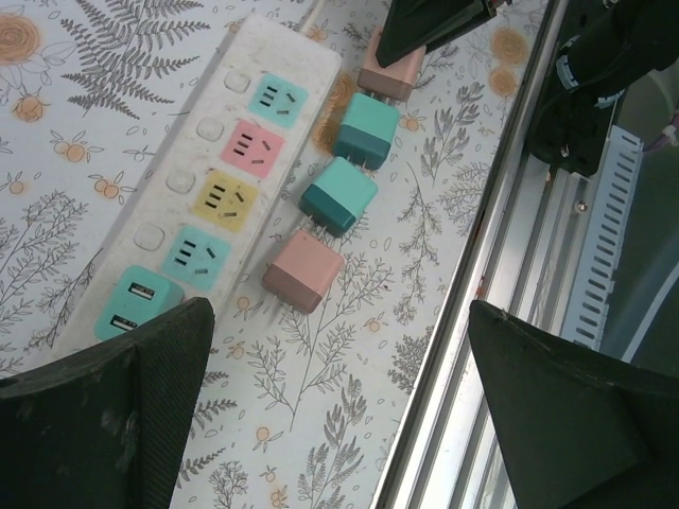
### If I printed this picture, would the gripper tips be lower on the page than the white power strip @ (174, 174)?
Yes.

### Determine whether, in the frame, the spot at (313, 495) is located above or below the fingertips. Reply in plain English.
In the frame, the spot at (313, 495) is below the fingertips.

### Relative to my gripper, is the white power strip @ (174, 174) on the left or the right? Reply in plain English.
Looks like left.

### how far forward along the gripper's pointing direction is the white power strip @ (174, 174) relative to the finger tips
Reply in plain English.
13.0 cm.

